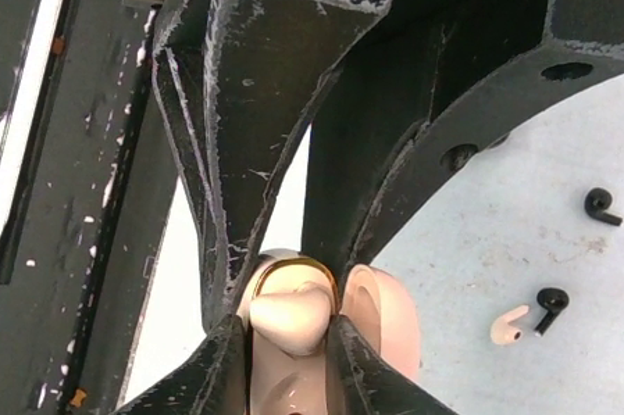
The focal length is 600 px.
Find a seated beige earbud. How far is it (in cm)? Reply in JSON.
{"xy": [378, 301], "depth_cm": 13.7}
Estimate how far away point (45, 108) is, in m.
0.323
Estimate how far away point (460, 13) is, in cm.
10.5
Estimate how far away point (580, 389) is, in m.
0.385
